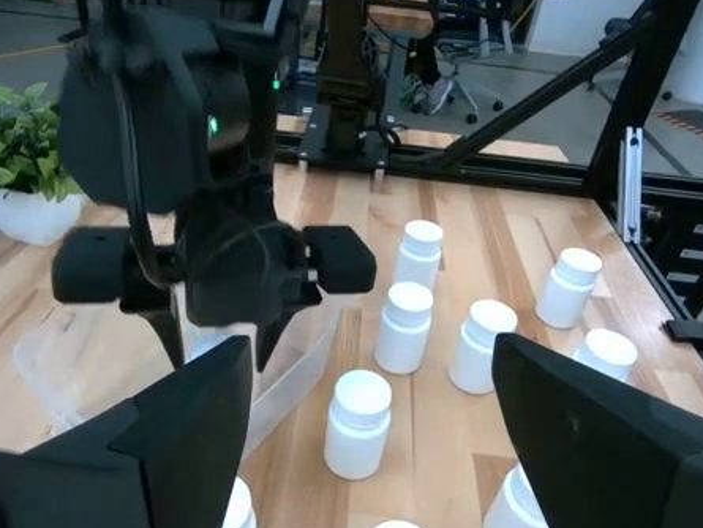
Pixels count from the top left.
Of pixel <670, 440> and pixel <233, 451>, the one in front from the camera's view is pixel <670, 440>.
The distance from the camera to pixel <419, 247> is 19 inches.
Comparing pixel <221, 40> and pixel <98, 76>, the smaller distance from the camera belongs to pixel <98, 76>.
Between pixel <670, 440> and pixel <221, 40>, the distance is 8 inches.
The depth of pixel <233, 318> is 10 inches.
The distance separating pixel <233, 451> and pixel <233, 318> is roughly 7 inches.
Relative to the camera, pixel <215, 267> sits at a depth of 10 inches.
